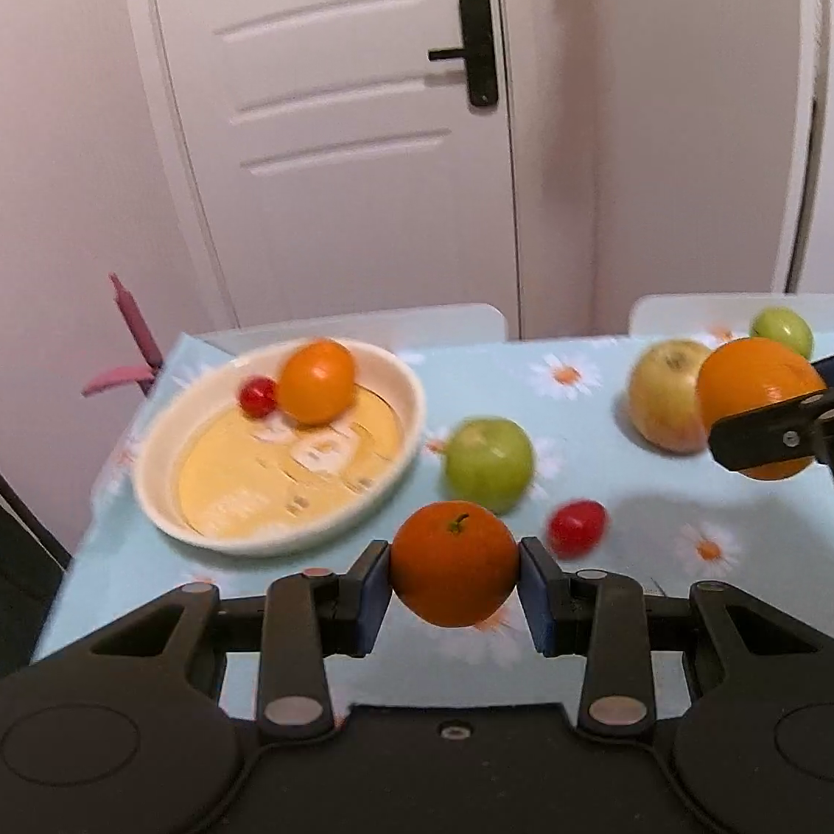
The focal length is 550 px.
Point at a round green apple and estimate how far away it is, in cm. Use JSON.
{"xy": [490, 465], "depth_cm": 29.1}
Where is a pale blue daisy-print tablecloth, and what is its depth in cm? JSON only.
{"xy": [796, 581], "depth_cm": 25.5}
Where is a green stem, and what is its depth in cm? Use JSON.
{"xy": [457, 521], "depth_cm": 14.1}
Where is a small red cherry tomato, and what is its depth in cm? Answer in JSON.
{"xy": [258, 395], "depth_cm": 38.3}
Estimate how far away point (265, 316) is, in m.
1.40
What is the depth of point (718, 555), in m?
0.28
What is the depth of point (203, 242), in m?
1.24
